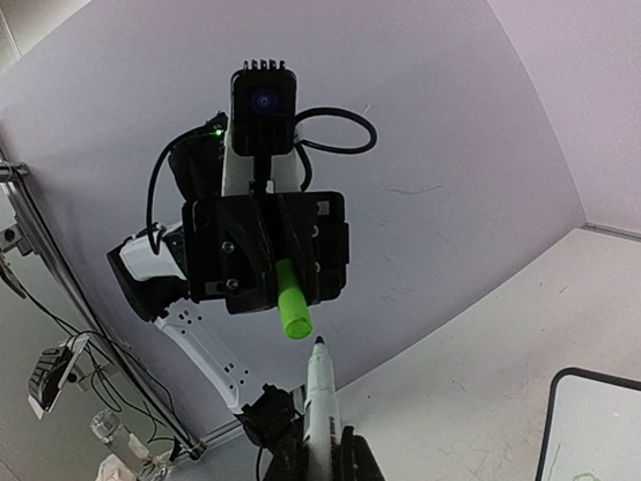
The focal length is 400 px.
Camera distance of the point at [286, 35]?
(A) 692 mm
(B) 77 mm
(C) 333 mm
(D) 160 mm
(A)
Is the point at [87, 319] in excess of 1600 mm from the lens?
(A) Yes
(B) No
(B)
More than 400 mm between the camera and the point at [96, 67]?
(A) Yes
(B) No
(A)
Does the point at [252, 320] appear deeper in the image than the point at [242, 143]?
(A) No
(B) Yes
(B)
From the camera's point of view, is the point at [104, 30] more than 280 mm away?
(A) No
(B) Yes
(B)
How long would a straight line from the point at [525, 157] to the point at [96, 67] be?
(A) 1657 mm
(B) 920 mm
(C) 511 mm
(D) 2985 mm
(B)
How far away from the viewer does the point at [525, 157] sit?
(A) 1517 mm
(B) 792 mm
(B)
